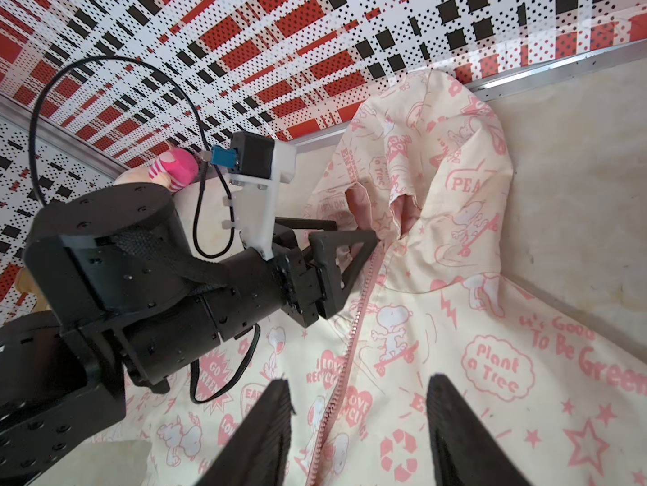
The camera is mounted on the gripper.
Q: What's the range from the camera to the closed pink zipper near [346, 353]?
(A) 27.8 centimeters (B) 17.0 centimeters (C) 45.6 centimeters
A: A
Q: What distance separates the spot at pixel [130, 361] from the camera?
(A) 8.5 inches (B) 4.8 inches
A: A
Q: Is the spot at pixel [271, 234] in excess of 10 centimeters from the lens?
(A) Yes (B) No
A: A
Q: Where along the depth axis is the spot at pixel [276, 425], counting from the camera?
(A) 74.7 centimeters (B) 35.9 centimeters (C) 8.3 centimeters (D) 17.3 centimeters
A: C
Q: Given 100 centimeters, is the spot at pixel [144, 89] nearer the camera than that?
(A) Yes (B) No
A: A
